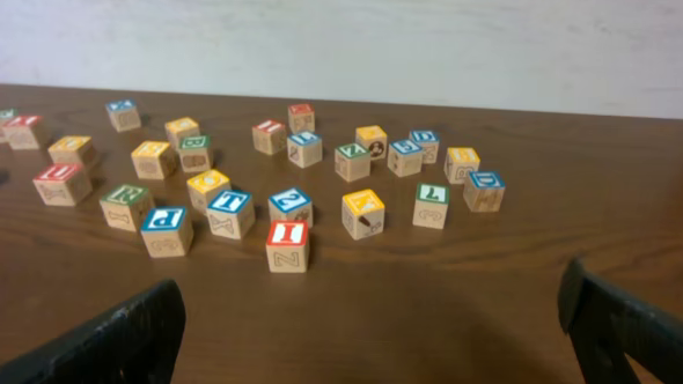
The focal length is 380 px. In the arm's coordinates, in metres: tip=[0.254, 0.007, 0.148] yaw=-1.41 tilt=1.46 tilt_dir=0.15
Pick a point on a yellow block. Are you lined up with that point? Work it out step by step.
Yellow block: at (364, 202)
Where the gripper would land if lowered vertically: below the picture
Offset right in the picture ≈ 0.000 m
Offset up in the picture ≈ 0.211 m
Picture right, in the arm's axes = (cos(yaw), sin(yaw)) = (cos(-1.41), sin(-1.41)) = (0.160, -0.987)
Picture up, in the arm's axes = (-sin(yaw), cos(yaw)) = (0.987, 0.160)
Move = offset right * picture right + offset up * picture up = 0.000 * (0.160, -0.987) + 0.211 * (0.987, 0.160) = (0.208, 0.034) m
New position = tip + move = (0.254, 0.007) + (0.208, 0.034) = (0.462, 0.041) m
Distance to move = sqrt(0.208^2 + 0.034^2) = 0.211 m
Lined up (within 0.02 m)? 0.211 >= 0.02, so no
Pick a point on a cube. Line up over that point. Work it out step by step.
Cube: at (168, 226)
Where the gripper would land if lowered vertically: below the picture
Offset right in the picture ≈ -0.156 m
Offset up in the picture ≈ 0.172 m
Picture right, in the arm's axes = (cos(yaw), sin(yaw)) = (cos(-1.41), sin(-1.41)) = (0.160, -0.987)
Picture up, in the arm's axes = (-sin(yaw), cos(yaw)) = (0.987, 0.160)
Move = offset right * picture right + offset up * picture up = -0.156 * (0.160, -0.987) + 0.172 * (0.987, 0.160) = (0.145, 0.181) m
New position = tip + move = (0.254, 0.007) + (0.145, 0.181) = (0.399, 0.188) m
Distance to move = sqrt(0.145^2 + 0.181^2) = 0.232 m
Lined up to begin with (within 0.02 m)? 0.232 >= 0.02, so no
